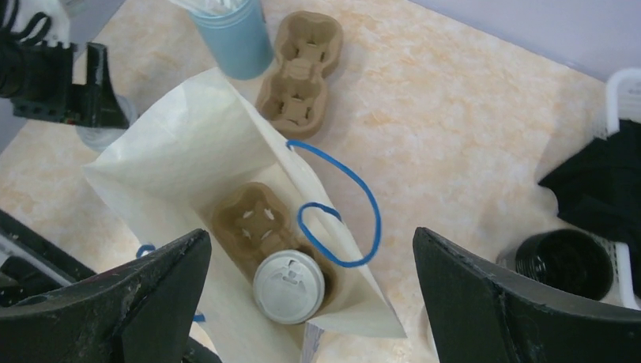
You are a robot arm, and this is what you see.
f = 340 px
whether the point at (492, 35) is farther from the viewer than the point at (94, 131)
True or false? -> true
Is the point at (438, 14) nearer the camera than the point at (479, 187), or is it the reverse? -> the point at (479, 187)
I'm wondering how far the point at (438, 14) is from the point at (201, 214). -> 55.4 cm
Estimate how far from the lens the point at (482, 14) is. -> 60.3 cm
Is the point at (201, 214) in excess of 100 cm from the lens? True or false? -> false
